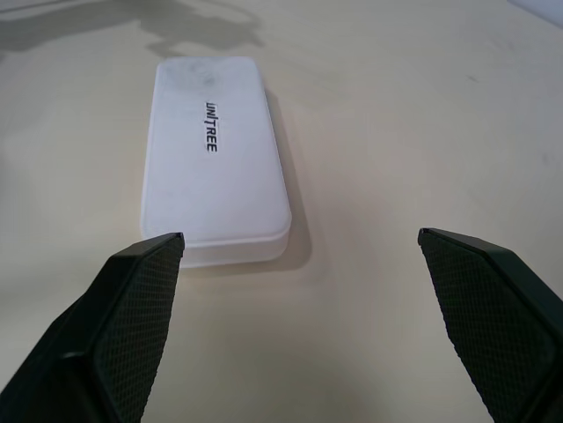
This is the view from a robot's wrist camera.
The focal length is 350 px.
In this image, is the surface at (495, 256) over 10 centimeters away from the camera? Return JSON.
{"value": false}
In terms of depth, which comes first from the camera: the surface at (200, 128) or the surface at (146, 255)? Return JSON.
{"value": "surface at (146, 255)"}
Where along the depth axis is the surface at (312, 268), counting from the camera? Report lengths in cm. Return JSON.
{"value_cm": 20.2}
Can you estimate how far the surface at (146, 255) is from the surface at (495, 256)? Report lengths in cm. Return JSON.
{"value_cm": 7.5}
